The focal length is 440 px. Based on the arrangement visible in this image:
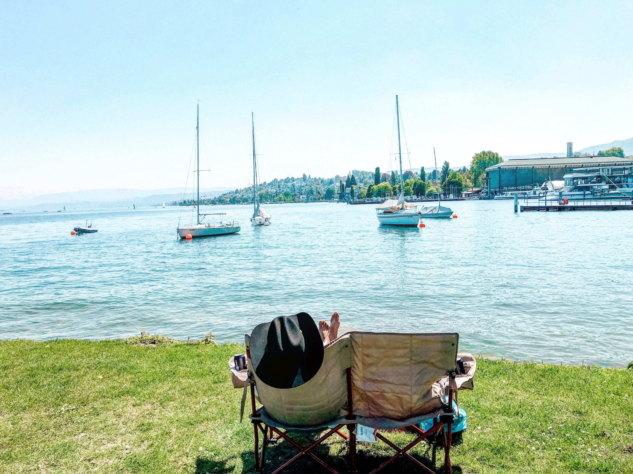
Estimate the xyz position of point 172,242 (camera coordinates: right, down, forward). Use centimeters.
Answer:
(-1658, 61, 5050)

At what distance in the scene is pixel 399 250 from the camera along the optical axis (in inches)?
1388

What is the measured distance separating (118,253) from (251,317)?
99.1 ft

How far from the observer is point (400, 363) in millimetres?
3445

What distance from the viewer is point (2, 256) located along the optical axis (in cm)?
4012

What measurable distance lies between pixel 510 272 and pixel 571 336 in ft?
38.1

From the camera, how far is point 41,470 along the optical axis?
3.97 m

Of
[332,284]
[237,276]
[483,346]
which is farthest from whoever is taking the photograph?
[237,276]

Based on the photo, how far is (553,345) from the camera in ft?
33.5

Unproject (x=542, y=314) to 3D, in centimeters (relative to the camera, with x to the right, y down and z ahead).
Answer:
(684, 235, 1326)

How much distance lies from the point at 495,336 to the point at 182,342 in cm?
760

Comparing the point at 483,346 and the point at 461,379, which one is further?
the point at 483,346

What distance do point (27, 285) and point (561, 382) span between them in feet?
83.8

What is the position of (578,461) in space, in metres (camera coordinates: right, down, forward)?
(2.29, 1.97, 3.84)

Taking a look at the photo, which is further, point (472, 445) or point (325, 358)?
point (472, 445)

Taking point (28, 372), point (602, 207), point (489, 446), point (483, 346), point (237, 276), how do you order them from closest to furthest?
point (489, 446) < point (28, 372) < point (483, 346) < point (237, 276) < point (602, 207)

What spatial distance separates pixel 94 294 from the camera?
19906 mm

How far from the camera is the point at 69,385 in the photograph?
236 inches

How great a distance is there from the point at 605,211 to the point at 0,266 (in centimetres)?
7887

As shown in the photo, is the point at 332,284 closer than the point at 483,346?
No

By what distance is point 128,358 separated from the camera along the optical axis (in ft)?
24.2

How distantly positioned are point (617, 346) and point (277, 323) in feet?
33.1

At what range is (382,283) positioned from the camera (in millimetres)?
20609
